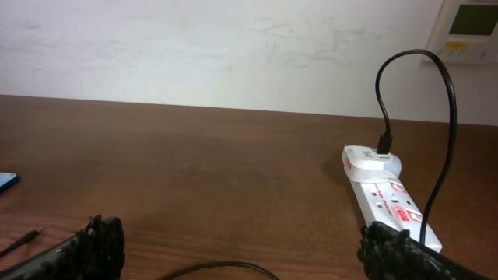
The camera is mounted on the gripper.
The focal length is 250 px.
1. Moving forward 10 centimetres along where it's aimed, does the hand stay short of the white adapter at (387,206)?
Yes
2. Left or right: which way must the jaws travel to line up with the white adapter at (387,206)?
Right, I think.
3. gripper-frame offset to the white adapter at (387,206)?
Go 17.4 centimetres right, 13.5 centimetres down and 17.9 centimetres forward.
